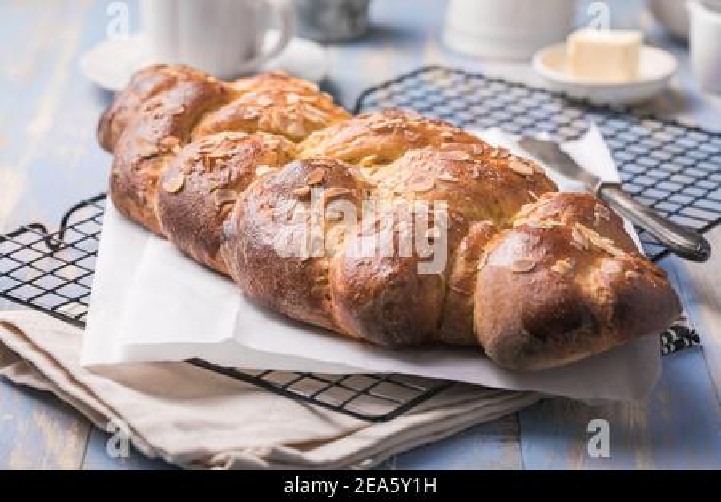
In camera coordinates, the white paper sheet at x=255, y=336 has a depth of 33.2 inches.
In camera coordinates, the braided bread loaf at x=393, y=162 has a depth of 34.9 inches.
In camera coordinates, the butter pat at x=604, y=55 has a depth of 45.9 inches.
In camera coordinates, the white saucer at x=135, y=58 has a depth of 47.5 inches.
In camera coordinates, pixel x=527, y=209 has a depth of 33.5 inches.
